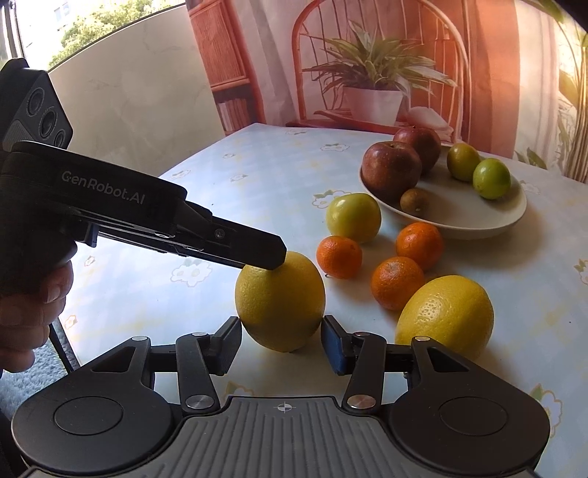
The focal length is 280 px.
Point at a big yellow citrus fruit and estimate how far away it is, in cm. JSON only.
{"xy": [280, 304], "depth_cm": 12.8}
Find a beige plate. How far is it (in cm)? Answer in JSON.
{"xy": [456, 210], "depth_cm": 24.5}
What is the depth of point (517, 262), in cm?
18.2
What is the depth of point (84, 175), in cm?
7.8
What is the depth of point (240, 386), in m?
0.167
